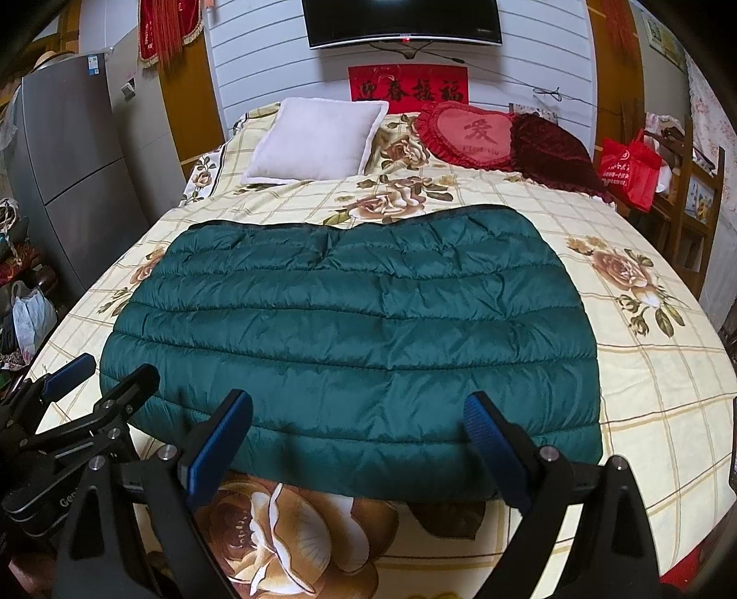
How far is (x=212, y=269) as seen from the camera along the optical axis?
249mm

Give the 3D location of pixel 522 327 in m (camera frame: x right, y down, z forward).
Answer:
(0.115, 0.009, 0.171)

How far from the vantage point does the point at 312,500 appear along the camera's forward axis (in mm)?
178

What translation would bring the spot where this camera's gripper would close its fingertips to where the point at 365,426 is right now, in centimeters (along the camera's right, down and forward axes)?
(0.4, 2.4, 1.7)

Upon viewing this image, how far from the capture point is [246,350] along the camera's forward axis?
175 millimetres

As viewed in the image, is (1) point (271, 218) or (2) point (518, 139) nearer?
(1) point (271, 218)

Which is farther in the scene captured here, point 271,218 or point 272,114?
point 272,114

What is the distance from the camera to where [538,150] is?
0.790 m

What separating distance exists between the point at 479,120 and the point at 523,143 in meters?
0.192

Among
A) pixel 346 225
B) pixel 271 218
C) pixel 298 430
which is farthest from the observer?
pixel 271 218

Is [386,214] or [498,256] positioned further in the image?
[386,214]

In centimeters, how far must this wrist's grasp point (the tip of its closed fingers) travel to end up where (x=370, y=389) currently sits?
2.9

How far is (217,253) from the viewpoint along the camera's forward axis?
0.879 ft

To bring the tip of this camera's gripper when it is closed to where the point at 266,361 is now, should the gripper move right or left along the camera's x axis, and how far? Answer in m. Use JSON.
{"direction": "left", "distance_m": 0.057}

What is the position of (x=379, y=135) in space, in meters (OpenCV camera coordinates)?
(0.088, -0.677, 0.908)

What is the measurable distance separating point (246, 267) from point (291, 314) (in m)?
0.084

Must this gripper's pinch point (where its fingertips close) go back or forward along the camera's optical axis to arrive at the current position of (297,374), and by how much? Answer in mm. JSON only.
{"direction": "forward", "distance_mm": 33}

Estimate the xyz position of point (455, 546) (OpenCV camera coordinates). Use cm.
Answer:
(6.9, 16.1, 13.7)

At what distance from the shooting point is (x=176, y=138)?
1.067 m

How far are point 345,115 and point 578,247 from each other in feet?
2.554

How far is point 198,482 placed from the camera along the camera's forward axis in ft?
0.188

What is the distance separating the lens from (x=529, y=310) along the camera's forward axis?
18.3cm

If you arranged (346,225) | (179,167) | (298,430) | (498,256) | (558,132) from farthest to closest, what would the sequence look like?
(179,167)
(558,132)
(346,225)
(498,256)
(298,430)

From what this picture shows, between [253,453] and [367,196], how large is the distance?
57.7cm

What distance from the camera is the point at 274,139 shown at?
774 mm

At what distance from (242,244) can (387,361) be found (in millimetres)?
205

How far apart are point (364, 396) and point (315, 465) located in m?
0.051
